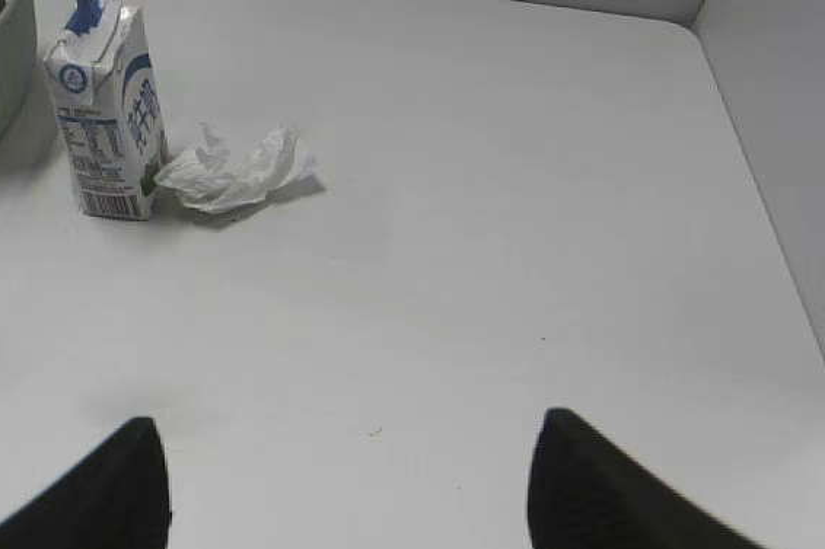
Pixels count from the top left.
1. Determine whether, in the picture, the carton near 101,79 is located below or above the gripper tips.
above
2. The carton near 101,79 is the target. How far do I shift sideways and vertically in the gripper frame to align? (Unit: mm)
left by 121 mm, up by 35 mm
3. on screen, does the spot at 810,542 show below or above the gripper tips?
below
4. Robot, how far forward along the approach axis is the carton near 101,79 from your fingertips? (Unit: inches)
11.1 in
